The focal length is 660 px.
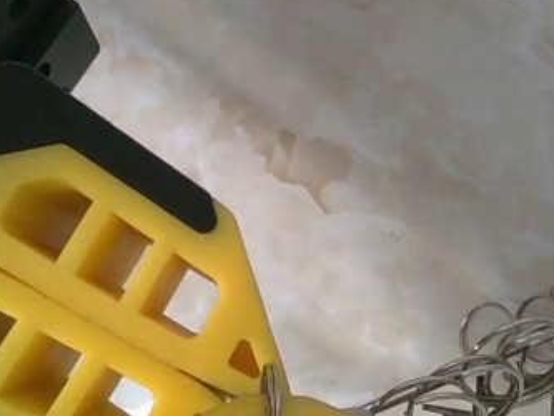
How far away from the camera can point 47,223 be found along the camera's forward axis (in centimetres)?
10.0

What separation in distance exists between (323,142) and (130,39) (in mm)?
132

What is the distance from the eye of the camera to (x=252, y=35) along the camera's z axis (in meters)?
0.31

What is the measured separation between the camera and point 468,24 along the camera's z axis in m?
0.27

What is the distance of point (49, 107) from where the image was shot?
0.10 m

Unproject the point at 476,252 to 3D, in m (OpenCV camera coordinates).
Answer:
(0.074, 0.016, 0.243)

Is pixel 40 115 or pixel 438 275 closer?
pixel 40 115

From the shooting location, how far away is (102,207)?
0.10 m

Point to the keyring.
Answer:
(551, 351)

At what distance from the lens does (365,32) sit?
0.946 feet

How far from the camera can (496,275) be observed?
238mm

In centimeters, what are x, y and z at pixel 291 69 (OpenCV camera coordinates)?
(0.7, -6.4, 29.8)

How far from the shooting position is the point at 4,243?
3.59 inches

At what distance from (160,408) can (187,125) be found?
224 mm

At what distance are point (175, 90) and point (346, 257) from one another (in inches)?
4.91

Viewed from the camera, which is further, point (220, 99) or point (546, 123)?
point (220, 99)

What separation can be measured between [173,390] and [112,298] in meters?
0.02

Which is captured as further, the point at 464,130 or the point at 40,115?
the point at 464,130
